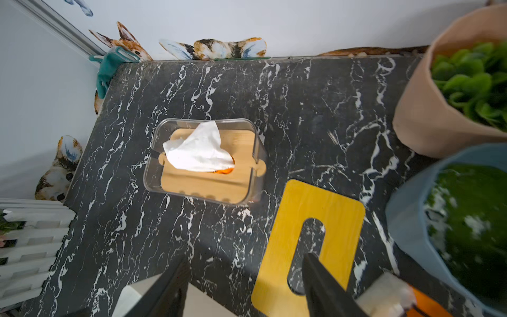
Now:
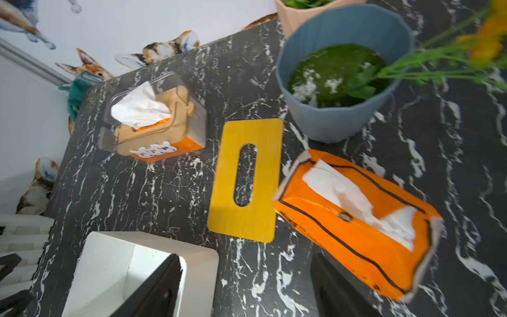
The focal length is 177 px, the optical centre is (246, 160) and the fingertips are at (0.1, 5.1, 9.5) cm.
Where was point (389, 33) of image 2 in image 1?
out of view
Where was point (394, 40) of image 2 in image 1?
out of view
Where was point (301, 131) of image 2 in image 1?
[387, 230]
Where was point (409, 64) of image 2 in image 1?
out of view
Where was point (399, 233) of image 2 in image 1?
out of view
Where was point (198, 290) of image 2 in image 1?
out of view
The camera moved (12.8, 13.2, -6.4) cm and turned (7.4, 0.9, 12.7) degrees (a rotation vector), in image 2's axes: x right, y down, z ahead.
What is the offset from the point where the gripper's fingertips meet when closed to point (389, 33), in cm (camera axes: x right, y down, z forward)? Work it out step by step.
Match in image 1: out of view, so can't triangulate
Estimated depth ≈ 20.2 cm
Right of the camera ≈ 16.3 cm
Down from the camera ≈ -13.5 cm
From the fingertips = (right, down, depth) - fingertips = (16.3, -13.5, 20.2) - (0.1, 5.1, 9.5) = (16.2, -18.6, 10.7) cm
Is that point where the fingertips would close? no
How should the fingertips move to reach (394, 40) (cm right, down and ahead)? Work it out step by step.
Match in image 1: out of view, so can't triangulate
Estimated depth ≈ 19.8 cm
Right of the camera ≈ 16.6 cm
Down from the camera ≈ -12.5 cm
From the fingertips = (right, down, depth) - fingertips = (16.6, -12.5, 19.8) - (0.1, 5.1, 9.5) = (16.5, -17.6, 10.3) cm
Is that point where the fingertips would close? no
